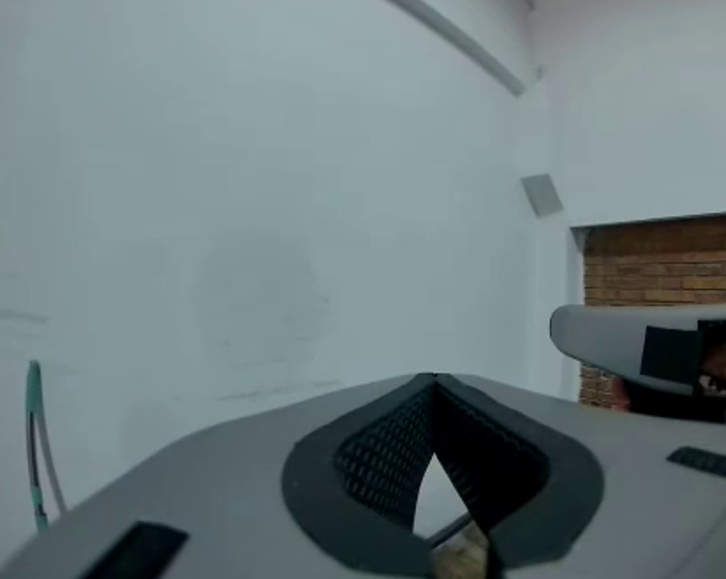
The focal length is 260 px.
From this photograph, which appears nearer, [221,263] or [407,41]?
[221,263]

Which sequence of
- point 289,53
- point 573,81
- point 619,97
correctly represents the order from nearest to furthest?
point 289,53 → point 619,97 → point 573,81

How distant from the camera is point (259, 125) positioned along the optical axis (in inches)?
20.93

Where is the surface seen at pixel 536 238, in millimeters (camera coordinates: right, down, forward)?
(815, -227, 1066)

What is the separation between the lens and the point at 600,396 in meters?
0.974

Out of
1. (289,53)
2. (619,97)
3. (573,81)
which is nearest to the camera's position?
(289,53)

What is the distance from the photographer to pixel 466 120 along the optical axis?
80.9cm

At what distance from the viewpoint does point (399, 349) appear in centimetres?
74.5

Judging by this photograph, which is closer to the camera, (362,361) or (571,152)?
(362,361)

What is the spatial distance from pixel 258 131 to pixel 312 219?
0.236 m

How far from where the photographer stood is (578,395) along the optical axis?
107.7 centimetres

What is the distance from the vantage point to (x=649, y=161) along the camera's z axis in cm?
59.6

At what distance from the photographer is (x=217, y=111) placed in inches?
19.23

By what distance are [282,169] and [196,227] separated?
8.66 inches

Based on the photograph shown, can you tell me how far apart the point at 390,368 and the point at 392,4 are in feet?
3.950

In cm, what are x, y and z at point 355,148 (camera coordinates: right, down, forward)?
(-3.3, -36.1, 63.6)

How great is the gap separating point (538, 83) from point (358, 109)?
103.9 cm

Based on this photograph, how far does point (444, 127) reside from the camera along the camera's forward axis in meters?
0.765

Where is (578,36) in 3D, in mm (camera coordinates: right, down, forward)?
(1056, -1317, 695)

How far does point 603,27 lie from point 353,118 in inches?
57.07

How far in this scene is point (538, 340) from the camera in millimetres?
1077

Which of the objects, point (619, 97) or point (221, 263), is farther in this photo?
point (619, 97)

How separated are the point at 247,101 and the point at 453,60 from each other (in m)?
0.805
